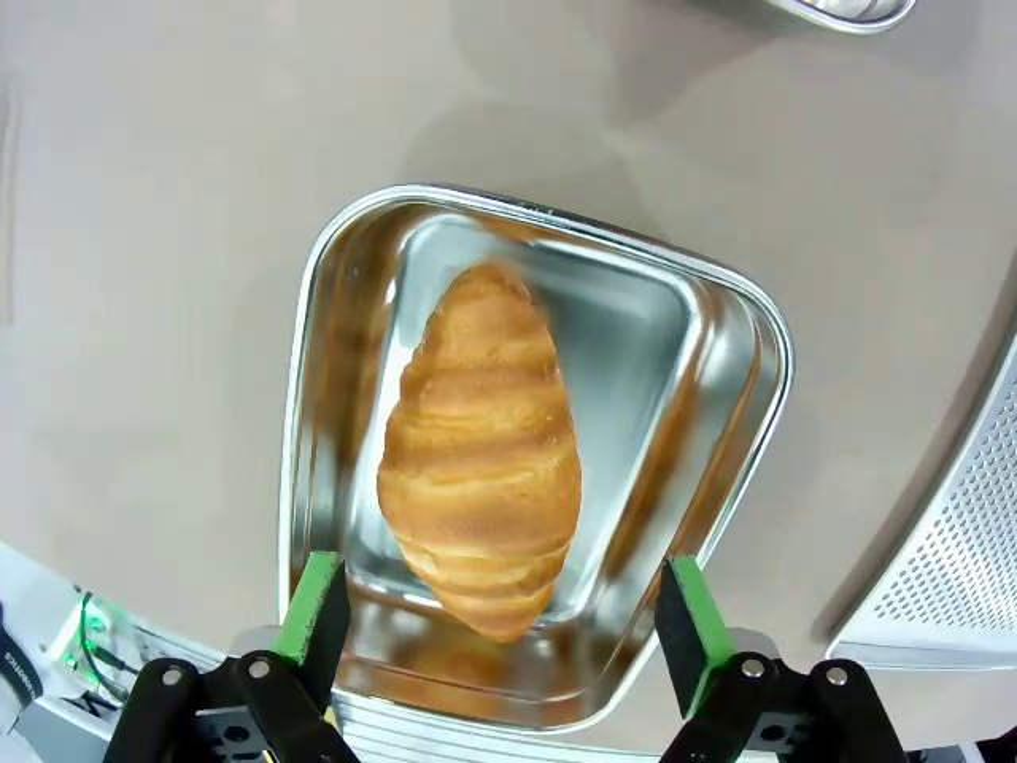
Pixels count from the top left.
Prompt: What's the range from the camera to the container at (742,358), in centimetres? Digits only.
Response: 15.8

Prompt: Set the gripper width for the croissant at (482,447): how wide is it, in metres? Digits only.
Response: 0.063

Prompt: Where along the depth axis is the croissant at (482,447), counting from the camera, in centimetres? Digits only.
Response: 16.9

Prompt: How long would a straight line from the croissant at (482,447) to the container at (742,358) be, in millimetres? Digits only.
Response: 81

